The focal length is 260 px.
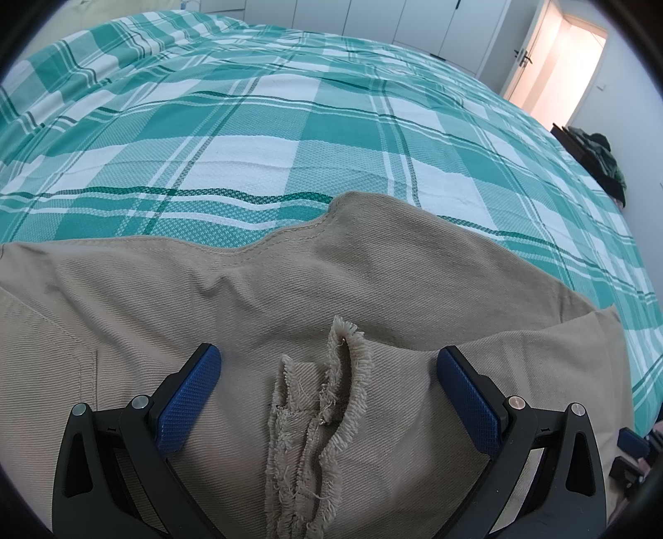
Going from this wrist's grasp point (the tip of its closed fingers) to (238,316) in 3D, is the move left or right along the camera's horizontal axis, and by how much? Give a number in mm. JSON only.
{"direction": "left", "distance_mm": 37}

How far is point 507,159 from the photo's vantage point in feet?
0.922

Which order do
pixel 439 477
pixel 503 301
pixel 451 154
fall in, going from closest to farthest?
pixel 439 477 → pixel 503 301 → pixel 451 154

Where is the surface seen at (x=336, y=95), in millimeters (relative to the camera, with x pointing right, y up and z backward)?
(10, 225, -266)

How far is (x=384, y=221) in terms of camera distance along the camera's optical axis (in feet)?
0.400

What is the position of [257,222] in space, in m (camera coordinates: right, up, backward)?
(-0.041, 0.029, -0.140)

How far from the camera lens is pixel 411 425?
83 millimetres

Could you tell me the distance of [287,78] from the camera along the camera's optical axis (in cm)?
27.7

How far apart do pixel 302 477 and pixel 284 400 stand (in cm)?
3.0

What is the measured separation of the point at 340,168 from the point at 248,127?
3.90 inches

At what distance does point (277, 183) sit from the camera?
16.2cm

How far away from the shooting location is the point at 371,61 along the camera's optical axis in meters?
0.502

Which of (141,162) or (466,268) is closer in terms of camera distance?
(466,268)

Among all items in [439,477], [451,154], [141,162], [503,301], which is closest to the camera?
[439,477]

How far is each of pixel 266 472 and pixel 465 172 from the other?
28.5 centimetres

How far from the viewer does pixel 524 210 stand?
8.24 inches

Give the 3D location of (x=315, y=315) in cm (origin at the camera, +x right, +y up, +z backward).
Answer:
(-0.5, -1.7, -10.4)

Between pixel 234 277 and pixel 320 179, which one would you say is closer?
pixel 234 277

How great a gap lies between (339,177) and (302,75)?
0.844 ft

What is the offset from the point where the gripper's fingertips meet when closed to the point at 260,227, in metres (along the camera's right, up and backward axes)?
(-0.038, 0.061, -0.007)

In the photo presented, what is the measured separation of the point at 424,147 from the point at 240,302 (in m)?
0.235

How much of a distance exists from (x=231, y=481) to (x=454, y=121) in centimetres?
44.9

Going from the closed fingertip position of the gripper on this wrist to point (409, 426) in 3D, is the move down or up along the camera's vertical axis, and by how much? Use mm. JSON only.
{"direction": "down", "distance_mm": 24}

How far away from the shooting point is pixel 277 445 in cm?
7.3

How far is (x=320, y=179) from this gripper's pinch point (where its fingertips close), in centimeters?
10.9

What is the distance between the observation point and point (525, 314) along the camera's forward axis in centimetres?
11.7
